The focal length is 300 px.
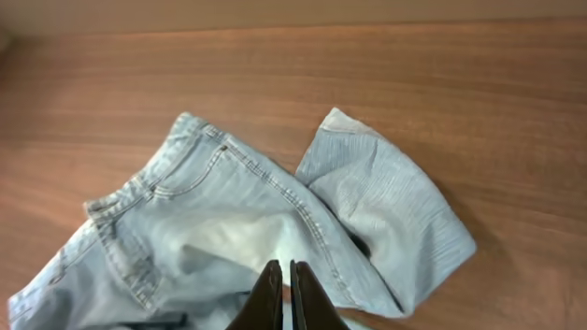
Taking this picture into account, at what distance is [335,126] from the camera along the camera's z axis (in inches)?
13.88

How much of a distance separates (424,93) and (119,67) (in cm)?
52.9

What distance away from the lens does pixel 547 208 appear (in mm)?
277

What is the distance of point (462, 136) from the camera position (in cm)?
32.6

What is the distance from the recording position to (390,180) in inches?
11.47

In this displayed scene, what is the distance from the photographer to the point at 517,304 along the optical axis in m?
0.255

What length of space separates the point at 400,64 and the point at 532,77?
141mm

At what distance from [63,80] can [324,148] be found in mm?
571

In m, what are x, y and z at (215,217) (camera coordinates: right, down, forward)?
(-0.089, 0.059, 0.344)

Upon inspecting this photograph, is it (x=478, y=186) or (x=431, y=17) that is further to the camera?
(x=431, y=17)

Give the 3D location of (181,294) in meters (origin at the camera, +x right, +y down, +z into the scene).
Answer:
(-0.112, 0.129, 0.303)

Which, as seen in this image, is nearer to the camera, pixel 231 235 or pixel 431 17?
pixel 231 235

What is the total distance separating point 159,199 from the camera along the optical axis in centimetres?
39.1

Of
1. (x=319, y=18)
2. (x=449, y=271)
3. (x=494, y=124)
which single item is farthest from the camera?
(x=319, y=18)

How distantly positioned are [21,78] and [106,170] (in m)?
0.409

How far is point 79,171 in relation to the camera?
47.3 cm

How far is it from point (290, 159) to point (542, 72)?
0.972 ft

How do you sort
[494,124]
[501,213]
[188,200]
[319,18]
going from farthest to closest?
[319,18]
[188,200]
[494,124]
[501,213]

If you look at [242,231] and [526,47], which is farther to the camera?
[526,47]

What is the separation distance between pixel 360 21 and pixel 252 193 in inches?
11.27

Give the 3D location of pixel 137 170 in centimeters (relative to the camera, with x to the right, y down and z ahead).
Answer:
(-22.7, 0.8, 43.9)

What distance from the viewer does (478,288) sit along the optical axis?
267mm

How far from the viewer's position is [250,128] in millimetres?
413
